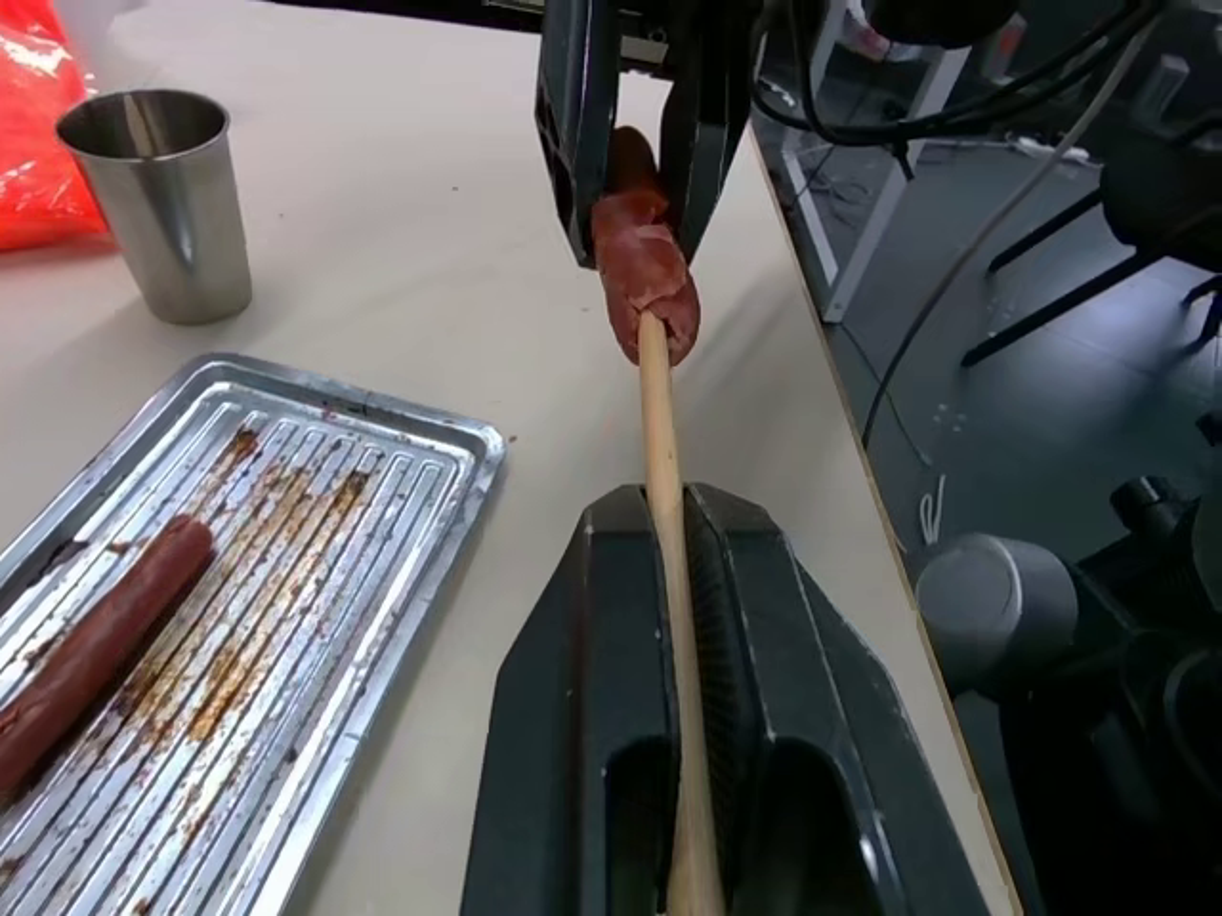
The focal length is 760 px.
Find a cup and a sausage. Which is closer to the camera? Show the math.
Cup: pixel (167, 182), depth ≈ 29.2 cm
Sausage: pixel (79, 668), depth ≈ 21.4 cm
Comparison: 21.4 < 29.2
Closer to the camera: sausage
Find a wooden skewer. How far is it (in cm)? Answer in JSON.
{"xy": [690, 888], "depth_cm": 6.5}
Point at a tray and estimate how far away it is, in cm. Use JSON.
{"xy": [340, 495], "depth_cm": 28.5}
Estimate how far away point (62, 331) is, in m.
0.34
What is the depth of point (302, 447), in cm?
29.8
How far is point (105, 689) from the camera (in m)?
0.22
